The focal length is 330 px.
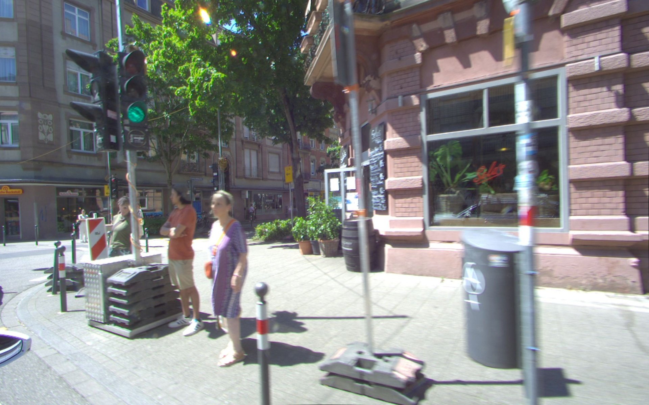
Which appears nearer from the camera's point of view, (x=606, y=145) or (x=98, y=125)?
(x=98, y=125)

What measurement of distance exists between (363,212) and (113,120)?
5779 millimetres

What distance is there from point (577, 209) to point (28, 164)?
2521 cm

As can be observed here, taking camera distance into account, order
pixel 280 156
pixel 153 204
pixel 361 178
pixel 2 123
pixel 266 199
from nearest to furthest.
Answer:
pixel 361 178 < pixel 2 123 < pixel 153 204 < pixel 280 156 < pixel 266 199

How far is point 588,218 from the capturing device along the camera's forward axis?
182 inches

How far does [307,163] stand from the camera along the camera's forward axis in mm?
42456

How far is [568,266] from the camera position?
184 inches

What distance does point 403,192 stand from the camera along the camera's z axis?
19.7 feet

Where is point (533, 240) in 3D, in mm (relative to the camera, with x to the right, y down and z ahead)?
(3078, 444, 4885)

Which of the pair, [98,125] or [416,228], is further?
[416,228]

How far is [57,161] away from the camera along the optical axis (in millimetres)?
19899

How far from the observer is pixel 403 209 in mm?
6017

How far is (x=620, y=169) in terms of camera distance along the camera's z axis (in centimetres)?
452

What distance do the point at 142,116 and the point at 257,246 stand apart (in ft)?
26.3

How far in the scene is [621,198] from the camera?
180 inches

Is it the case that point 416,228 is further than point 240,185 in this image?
No

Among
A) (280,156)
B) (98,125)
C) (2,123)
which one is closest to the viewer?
(98,125)

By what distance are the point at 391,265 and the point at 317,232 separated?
249 cm

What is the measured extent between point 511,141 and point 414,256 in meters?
5.55

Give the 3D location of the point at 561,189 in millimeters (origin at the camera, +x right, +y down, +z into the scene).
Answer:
(3432, -263, 4804)

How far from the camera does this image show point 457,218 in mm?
5976

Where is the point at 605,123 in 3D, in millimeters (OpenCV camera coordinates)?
(3811, -1118, 4498)

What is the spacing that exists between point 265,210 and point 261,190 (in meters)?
2.78
